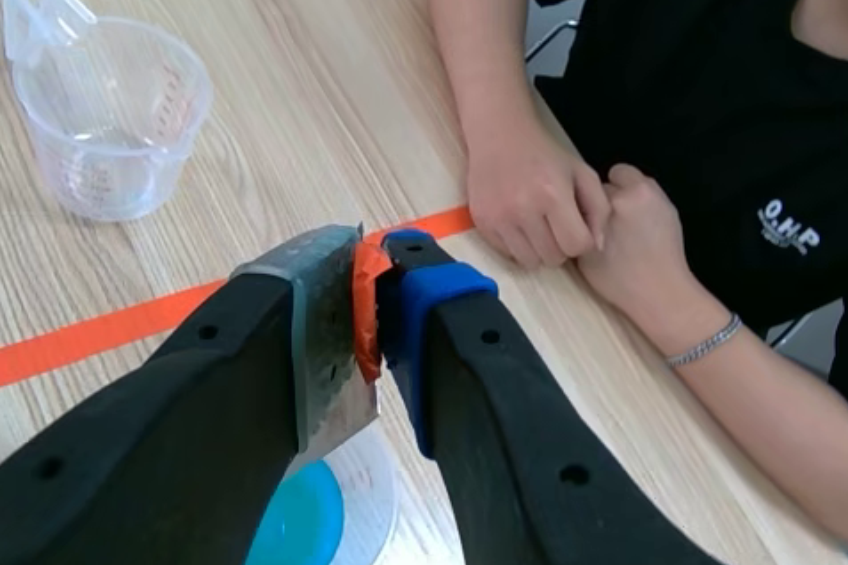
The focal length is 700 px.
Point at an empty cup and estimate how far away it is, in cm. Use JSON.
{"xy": [112, 111], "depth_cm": 42.1}
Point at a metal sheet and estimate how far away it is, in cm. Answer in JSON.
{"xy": [324, 336], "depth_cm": 11.3}
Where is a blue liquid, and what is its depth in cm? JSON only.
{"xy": [297, 530], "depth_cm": 35.4}
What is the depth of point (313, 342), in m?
0.109
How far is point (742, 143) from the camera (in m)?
0.560
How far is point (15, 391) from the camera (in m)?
0.343
